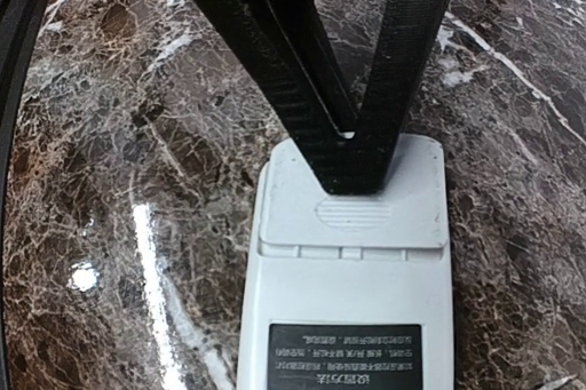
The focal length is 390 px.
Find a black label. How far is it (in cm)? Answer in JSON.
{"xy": [321, 359], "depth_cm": 8.8}
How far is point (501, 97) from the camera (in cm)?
14.9
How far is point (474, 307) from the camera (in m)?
0.116
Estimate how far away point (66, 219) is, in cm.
11.7
